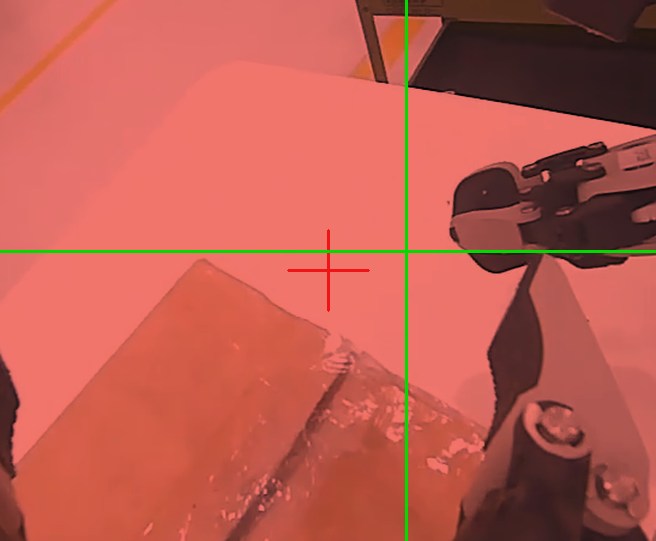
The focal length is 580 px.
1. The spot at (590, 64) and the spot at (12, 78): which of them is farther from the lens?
The spot at (12, 78).
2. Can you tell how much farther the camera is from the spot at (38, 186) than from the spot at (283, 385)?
1.50 m.
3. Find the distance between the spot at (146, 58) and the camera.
2.05 m.
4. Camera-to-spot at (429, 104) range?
0.59 m.
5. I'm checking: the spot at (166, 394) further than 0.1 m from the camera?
Yes.
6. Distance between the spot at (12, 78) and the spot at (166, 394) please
2.53 m.
